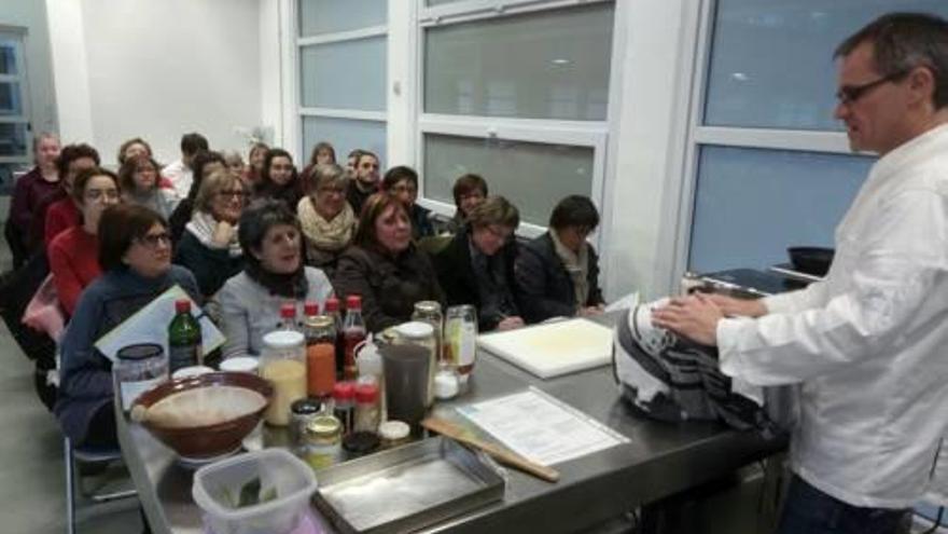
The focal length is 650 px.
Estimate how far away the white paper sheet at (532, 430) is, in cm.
128.4
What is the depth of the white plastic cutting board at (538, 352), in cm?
169.2
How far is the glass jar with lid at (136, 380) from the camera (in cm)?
130.8
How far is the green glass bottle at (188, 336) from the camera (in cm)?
144.9
